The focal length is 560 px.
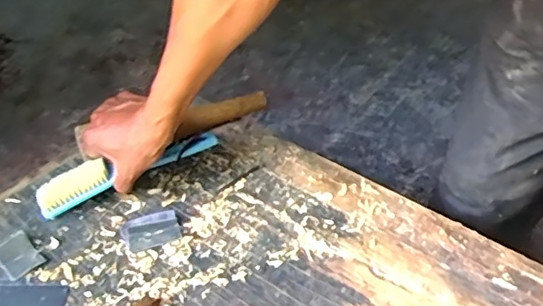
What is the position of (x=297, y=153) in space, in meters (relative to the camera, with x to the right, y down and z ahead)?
(0.037, 0.001, 0.797)

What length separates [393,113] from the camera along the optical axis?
170.8 centimetres

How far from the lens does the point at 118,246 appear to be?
665 millimetres

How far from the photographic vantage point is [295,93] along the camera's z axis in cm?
184.5

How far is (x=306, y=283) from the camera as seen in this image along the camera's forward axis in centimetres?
61.9

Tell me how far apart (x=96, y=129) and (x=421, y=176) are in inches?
40.14

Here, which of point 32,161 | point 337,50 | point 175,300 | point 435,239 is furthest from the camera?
point 337,50

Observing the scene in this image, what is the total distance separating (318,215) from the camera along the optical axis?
27.51 inches

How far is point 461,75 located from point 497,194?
4.166 ft

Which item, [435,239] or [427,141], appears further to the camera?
[427,141]

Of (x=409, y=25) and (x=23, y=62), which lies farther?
(x=409, y=25)

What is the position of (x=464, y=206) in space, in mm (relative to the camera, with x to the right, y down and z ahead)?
(245, 68, 714)

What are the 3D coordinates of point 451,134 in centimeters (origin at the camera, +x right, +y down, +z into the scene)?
(51.4, -5.3, 160.4)

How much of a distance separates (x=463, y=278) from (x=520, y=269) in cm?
6.9

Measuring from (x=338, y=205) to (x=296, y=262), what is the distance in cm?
10.9

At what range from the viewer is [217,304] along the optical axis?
1.967ft

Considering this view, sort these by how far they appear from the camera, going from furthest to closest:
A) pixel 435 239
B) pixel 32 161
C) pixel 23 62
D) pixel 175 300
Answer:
pixel 23 62, pixel 32 161, pixel 435 239, pixel 175 300

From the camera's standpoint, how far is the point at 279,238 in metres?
0.67

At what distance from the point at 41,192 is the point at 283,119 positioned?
1.05 meters

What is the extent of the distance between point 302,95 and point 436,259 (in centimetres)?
121.7

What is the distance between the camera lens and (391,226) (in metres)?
0.68

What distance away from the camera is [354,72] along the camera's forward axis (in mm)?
1935

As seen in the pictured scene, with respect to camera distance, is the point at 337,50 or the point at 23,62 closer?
the point at 23,62
